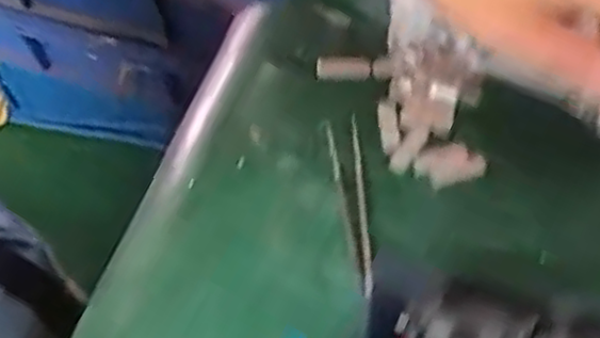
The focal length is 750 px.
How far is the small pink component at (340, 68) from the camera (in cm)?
35.9
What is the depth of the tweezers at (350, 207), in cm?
32.3
